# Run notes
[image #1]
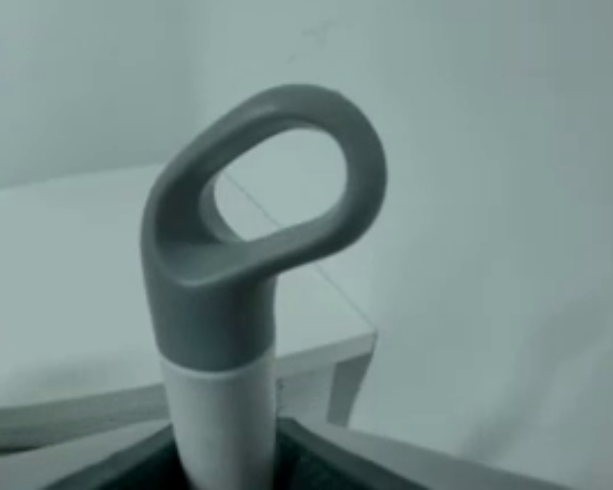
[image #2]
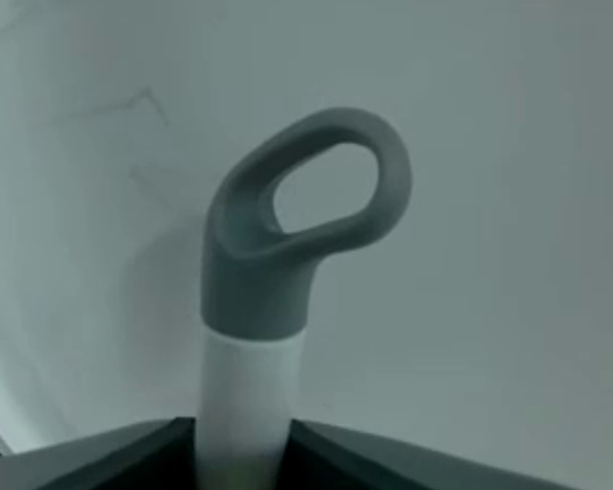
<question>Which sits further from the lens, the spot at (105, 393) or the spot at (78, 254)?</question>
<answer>As for the spot at (78, 254) and the spot at (105, 393), the farther away is the spot at (105, 393).</answer>
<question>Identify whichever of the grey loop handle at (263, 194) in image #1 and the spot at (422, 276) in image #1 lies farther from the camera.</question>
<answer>Between the grey loop handle at (263, 194) in image #1 and the spot at (422, 276) in image #1, the object deeper in the scene is the grey loop handle at (263, 194) in image #1.</answer>
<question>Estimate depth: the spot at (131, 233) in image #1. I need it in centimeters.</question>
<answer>The picture puts the spot at (131, 233) in image #1 at a depth of 46.7 cm.</answer>
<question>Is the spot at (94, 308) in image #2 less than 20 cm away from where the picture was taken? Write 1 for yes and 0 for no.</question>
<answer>1</answer>
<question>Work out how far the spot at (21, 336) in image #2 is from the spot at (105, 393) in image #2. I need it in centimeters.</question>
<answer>The direct distance between the spot at (21, 336) in image #2 and the spot at (105, 393) in image #2 works out to 7.5 cm.</answer>
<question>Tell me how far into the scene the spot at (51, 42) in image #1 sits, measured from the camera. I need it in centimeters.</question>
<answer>Measured from the camera, the spot at (51, 42) in image #1 is 94.3 cm away.</answer>
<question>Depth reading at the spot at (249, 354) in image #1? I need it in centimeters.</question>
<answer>The spot at (249, 354) in image #1 has a depth from the camera of 7.2 cm.</answer>
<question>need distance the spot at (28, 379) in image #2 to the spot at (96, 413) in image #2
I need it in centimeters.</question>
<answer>The estimated distance from the spot at (96, 413) in image #2 to the spot at (28, 379) in image #2 is 7.2 cm.</answer>
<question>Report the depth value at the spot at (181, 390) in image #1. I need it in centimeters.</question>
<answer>The spot at (181, 390) in image #1 has a depth from the camera of 7.3 cm.</answer>
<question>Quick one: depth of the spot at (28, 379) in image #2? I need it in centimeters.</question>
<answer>The distance between the lens and the spot at (28, 379) in image #2 is 19.4 cm.</answer>
